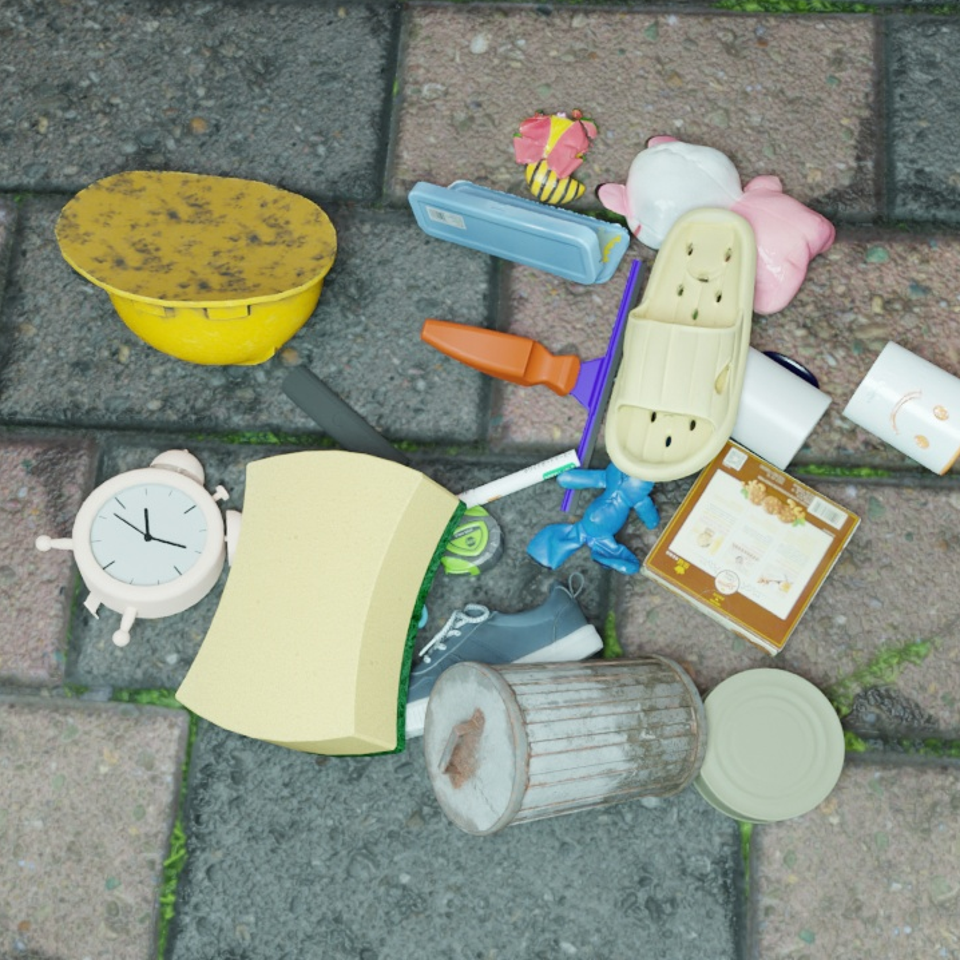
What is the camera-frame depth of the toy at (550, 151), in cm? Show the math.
Edges: (555, 113), (555, 205)
True size across the line of sight ~ 9.2 cm
Size in the image = 205 - 113 = 92 px
Focal length ~ 1230 px
Distance = focal length * true size / size in the image = 1230 * 9.2 / 92 = 123.0 cm
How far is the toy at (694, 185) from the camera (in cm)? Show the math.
Edges: (602, 184), (791, 299)
True size across the line of sight ~ 21.1 cm
Size in the image = sqrt((791 - 602)**2 + (299 - 184)**2) = 221 px
Distance = focal length * true size / size in the image = 1230 * 21.1 / 221 = 117.4 cm
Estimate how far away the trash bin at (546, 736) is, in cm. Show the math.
Edges: (423, 750), (707, 741)
True size across the line of sight ~ 22.7 cm
Size in the image = sqrt((707 - 423)**2 + (750 - 741)**2) = 284 px
Distance = focal length * true size / size in the image = 1230 * 22.7 / 284 = 98.3 cm
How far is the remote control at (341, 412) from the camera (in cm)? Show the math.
Edges: (293, 366), (401, 463)
True size across the line of sight ~ 13.9 cm
Size in the image = sqrt((401 - 293)**2 + (463 - 366)**2) = 145 px
Distance = focal length * true size / size in the image = 1230 * 13.9 / 145 = 117.9 cm
